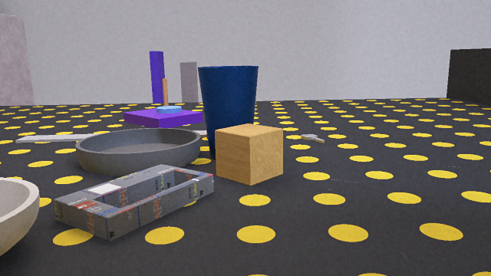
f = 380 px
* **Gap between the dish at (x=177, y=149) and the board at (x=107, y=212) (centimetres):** 2.2
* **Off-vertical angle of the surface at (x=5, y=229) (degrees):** 6
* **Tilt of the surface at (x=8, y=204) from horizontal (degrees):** 57
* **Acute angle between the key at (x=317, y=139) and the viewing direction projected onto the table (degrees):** 22
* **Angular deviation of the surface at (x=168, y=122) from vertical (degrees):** 1
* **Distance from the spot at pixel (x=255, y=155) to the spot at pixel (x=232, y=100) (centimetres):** 8.4
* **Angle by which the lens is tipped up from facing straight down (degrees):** 78
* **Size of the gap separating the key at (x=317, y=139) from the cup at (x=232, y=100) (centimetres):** 9.9
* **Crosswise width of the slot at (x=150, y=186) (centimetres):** 3.0
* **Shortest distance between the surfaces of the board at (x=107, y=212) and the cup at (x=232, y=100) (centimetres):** 7.7
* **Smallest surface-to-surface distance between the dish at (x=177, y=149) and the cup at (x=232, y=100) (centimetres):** 0.8
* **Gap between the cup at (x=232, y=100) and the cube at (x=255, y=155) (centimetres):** 1.9
